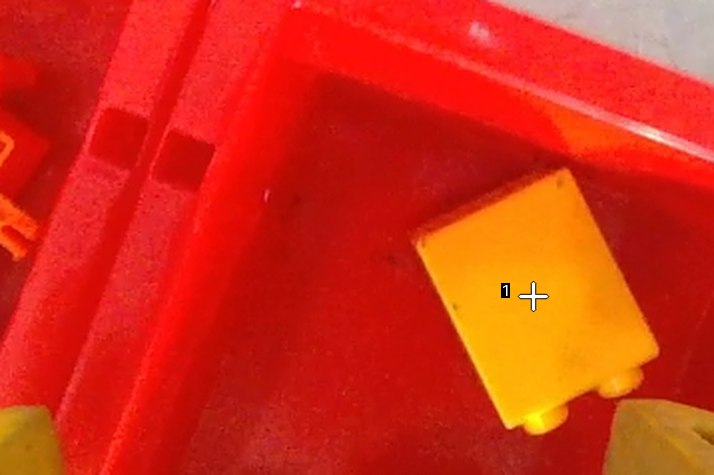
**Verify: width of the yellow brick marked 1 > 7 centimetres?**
No

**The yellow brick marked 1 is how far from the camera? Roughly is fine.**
Maybe 14 centimetres.

